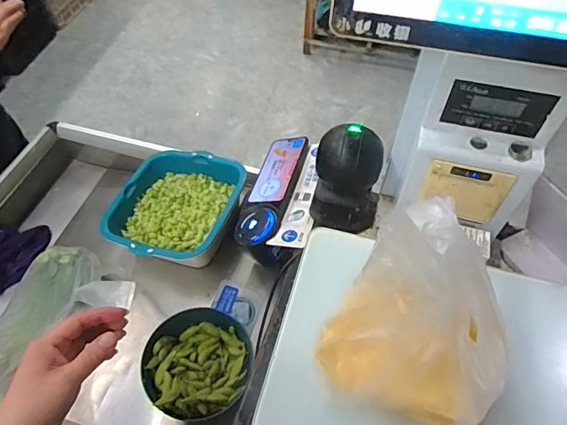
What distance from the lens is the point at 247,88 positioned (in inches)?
97.36

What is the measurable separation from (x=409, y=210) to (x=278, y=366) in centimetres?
25.3

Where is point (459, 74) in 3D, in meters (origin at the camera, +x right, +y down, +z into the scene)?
(0.185, -0.145, 0.467)

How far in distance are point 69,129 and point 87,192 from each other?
15.7 centimetres

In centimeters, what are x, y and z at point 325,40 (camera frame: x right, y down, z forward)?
(26.2, -108.3, 275.5)

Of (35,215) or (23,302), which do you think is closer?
(23,302)

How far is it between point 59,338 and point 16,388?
5.1 centimetres

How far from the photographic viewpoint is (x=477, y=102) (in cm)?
48.5

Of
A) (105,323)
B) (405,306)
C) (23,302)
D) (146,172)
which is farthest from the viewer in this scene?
(146,172)

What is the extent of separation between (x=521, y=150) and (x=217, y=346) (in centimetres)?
48.8

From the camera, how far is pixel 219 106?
2.444m

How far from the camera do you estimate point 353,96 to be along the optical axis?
98.14 inches

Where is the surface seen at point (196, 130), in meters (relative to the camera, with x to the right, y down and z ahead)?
(-0.456, -0.429, 2.273)

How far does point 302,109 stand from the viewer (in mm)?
2394

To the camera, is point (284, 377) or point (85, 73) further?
point (85, 73)

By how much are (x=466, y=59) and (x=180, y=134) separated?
2.056 metres

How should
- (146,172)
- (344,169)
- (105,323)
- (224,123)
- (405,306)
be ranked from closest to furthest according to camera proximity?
(405,306) < (105,323) < (344,169) < (146,172) < (224,123)

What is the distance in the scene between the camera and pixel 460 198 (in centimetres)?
54.5

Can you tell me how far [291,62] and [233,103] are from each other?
0.455 m

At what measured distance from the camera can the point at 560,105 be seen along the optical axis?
463 millimetres

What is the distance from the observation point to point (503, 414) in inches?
17.93

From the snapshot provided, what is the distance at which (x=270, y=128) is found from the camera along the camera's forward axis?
2256 millimetres

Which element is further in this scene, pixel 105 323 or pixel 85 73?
pixel 85 73
